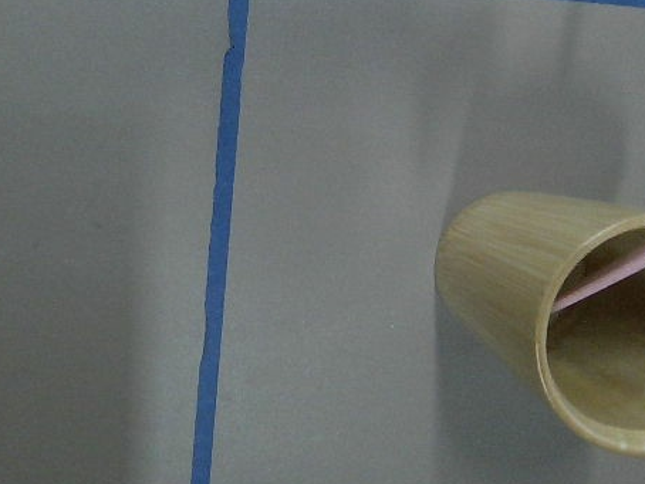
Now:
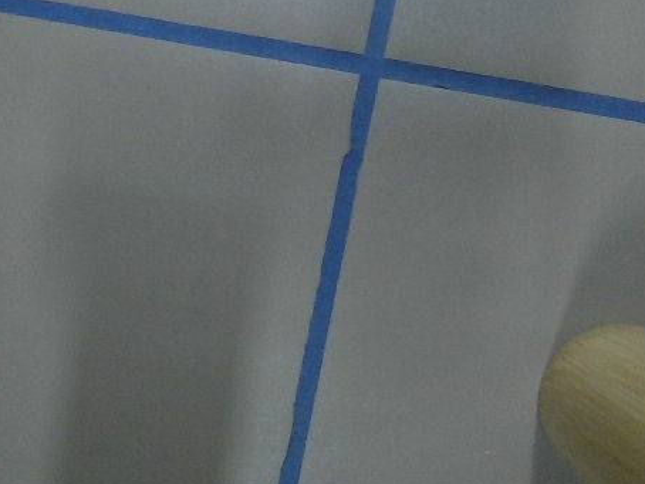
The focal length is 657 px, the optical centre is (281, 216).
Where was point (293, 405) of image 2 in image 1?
[203, 305]
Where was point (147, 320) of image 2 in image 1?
[46, 240]
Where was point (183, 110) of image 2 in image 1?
[55, 21]
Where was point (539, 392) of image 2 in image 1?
[433, 263]
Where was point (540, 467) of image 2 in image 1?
[441, 333]
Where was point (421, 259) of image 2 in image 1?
[311, 149]
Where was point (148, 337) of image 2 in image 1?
[50, 256]
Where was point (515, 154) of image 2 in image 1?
[391, 36]
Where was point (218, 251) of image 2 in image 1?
[109, 163]
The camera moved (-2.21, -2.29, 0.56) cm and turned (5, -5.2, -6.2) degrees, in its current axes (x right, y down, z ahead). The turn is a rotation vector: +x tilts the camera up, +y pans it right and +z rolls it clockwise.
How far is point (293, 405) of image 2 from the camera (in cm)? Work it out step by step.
In image 1: (203, 305)
Lens distortion: small
With the camera's turn undone = (203, 305) rotated by (-5, 5.2, 6.2) degrees = (250, 357)
Disparity in y = 357 - 405 = -48 px
Pixels from centre = 357 - 216 = 141 px
Depth = (focal length * move down - pixels from centre * move ahead) / disparity = (657 * (-2.29) - 141 * 0.56) / (-48) = (-1504.53 - 78.96) / (-48) = -1583.49 / (-48) = 33.0 cm
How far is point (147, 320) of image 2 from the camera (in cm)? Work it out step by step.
In image 1: (46, 240)
Lens distortion: small
With the camera's turn undone = (46, 240) rotated by (-5, 5.2, 6.2) degrees = (106, 274)
Disparity in y = 274 - 320 = -46 px
Pixels from centre = 274 - 216 = 58 px
Depth = (focal length * move down - pixels from centre * move ahead) / disparity = (657 * (-2.29) - 58 * 0.56) / (-46) = (-1504.53 - 32.48) / (-46) = -1537.01 / (-46) = 33.4 cm
